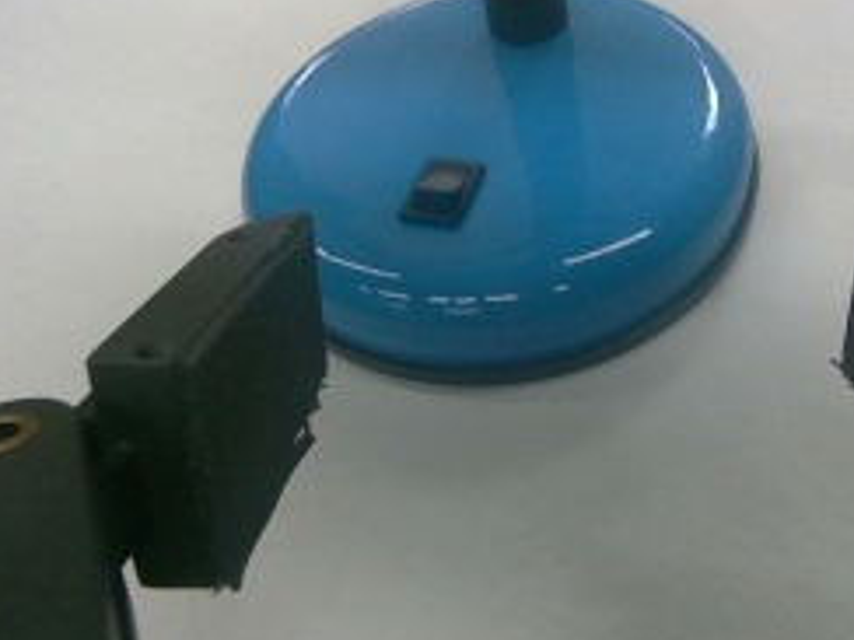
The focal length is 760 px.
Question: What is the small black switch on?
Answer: A round, shiny blue base

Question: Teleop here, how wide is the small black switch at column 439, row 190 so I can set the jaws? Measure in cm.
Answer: 1.4

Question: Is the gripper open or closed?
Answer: Open

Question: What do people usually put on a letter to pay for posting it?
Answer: A postage stamp

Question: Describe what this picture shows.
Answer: A round, glossy blue base with a black switch and a dark post sits on a pale surface, with a dark gripper finger at the left and the edge of another at the right.

